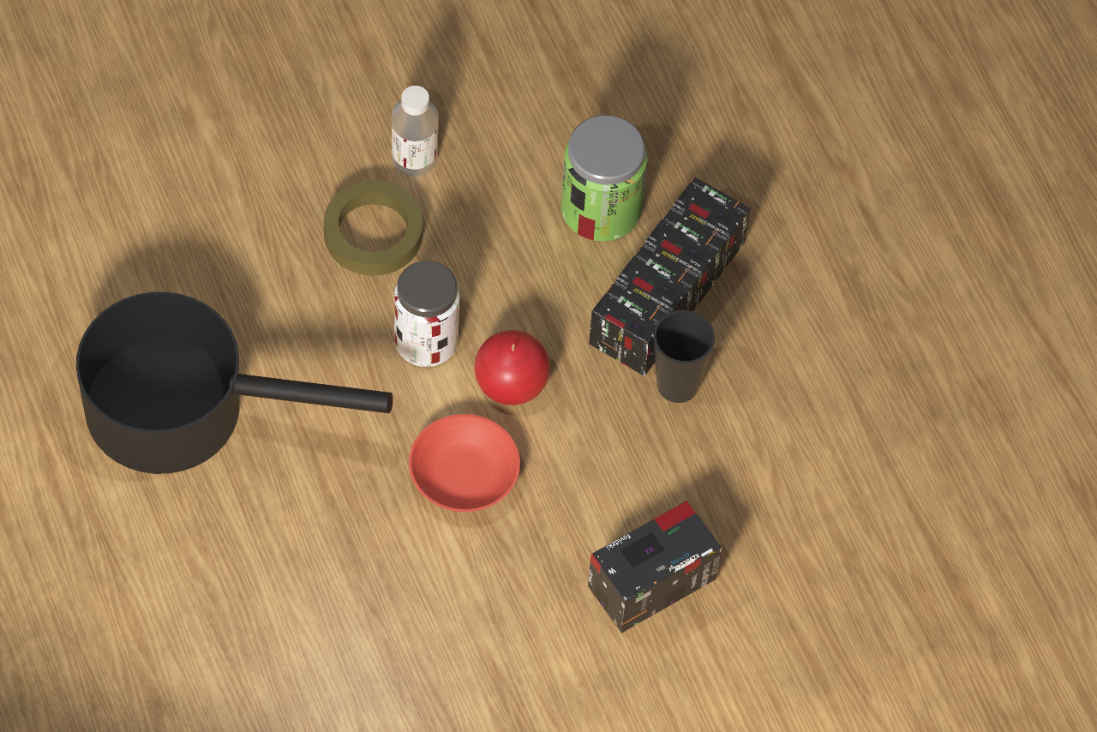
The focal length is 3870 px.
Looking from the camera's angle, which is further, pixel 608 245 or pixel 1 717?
pixel 608 245

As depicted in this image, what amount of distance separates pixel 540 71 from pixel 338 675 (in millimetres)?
781

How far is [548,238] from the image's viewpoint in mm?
4249

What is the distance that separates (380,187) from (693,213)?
0.348 metres

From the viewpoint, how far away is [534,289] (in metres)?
4.216

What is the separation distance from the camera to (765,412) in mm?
4149

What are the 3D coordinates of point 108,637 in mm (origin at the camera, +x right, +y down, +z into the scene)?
(-453, 279, 3989)

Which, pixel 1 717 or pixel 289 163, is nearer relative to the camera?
pixel 1 717

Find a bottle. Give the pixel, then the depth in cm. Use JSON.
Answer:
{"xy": [415, 133], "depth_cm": 421.0}

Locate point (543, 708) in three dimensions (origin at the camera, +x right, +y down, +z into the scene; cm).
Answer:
(-0.5, 35.1, 396.7)

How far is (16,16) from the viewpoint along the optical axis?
4.370 metres

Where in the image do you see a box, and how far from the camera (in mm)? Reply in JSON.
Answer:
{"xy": [654, 567], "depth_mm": 3968}

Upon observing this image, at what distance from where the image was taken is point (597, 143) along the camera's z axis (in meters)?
4.160

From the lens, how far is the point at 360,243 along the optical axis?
4.237 meters

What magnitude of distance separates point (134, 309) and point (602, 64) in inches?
24.84

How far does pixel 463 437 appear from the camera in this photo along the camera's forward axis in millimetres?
4110

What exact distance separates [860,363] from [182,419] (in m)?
0.732

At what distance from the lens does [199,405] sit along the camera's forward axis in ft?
13.530
